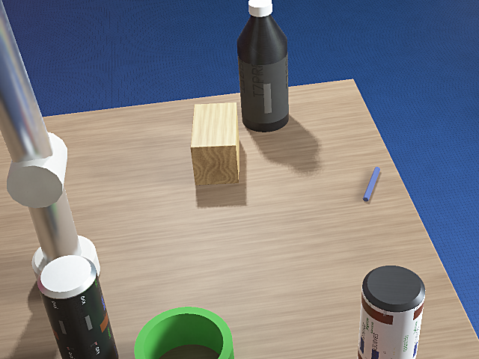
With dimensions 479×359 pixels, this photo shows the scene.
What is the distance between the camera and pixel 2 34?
2.121 ft

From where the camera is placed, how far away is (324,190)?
3.100 ft

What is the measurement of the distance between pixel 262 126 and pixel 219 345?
1.273ft

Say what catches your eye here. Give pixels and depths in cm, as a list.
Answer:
- can (76, 309): 66.5 cm
- bottle (263, 70): 98.6 cm

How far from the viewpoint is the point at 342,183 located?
3.126 feet

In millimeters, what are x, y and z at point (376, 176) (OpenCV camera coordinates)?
(174, -4, 951)

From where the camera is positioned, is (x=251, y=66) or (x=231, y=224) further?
(x=251, y=66)

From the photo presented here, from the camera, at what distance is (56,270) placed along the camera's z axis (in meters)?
0.67

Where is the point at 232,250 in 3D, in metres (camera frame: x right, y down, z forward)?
(-0.008, 0.082, 0.871)

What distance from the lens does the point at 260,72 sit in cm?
98.8

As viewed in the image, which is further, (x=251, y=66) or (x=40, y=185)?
(x=251, y=66)

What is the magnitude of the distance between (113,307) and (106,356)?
98 millimetres

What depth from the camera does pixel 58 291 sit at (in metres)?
0.65

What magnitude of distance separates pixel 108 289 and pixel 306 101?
1.428 feet

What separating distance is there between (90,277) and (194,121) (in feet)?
1.16

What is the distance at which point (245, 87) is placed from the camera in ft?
3.33

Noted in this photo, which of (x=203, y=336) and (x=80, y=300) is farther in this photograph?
(x=203, y=336)

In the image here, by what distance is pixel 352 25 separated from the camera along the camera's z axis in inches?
101.45
